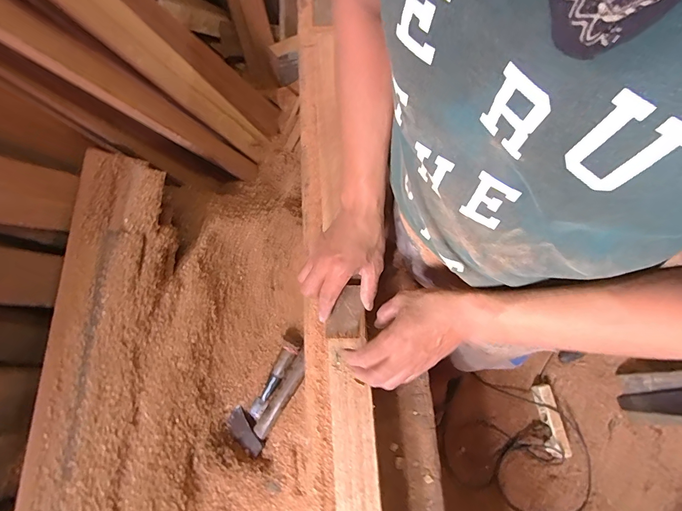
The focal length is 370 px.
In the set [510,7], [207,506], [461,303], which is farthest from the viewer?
[207,506]

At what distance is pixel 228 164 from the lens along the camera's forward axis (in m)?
1.192

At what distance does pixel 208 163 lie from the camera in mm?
1335

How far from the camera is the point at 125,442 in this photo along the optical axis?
713 millimetres

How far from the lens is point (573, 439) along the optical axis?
116.0cm

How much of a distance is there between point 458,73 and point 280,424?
0.744 m

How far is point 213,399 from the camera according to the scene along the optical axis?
0.799 m

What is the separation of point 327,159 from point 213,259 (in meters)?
0.450

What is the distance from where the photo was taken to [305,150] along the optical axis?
0.764 m

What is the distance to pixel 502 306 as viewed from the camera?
0.385 m

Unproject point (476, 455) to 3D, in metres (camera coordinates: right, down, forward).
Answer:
(0.427, 0.632, 1.155)

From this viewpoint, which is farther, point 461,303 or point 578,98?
point 461,303

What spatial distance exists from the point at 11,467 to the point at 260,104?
4.711 ft

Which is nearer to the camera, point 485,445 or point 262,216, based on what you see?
point 262,216

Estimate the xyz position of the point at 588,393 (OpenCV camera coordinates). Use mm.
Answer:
(819, 457, 1212)

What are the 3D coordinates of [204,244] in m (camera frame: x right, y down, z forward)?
(-0.343, -0.027, 0.923)

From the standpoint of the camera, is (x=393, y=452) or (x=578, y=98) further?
(x=393, y=452)

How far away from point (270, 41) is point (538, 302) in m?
1.612

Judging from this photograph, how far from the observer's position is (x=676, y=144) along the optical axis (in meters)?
0.172

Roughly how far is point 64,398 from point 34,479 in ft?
0.456

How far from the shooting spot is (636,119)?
6.90 inches

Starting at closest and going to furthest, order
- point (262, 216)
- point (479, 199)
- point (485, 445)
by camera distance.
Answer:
1. point (479, 199)
2. point (262, 216)
3. point (485, 445)

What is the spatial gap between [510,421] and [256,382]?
2.854 feet
